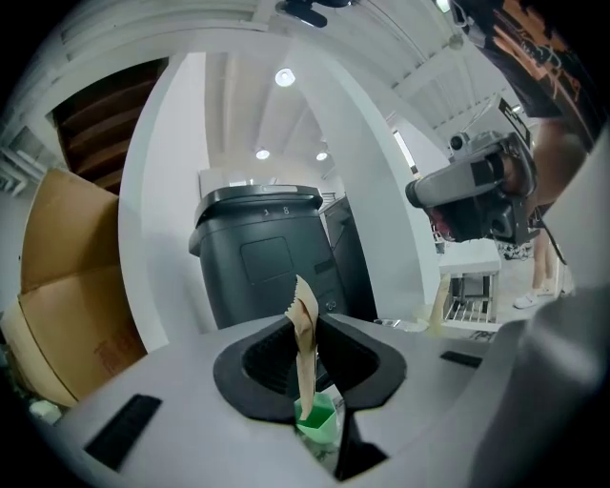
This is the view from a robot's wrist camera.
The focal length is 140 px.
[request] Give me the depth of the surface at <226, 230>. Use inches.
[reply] 15.6 in
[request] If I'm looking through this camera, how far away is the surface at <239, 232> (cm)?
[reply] 41.4 cm
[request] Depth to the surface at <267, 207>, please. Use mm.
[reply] 472 mm
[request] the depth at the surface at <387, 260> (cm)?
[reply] 50.6 cm
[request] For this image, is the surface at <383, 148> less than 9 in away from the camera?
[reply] No
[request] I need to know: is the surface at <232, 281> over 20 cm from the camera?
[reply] Yes
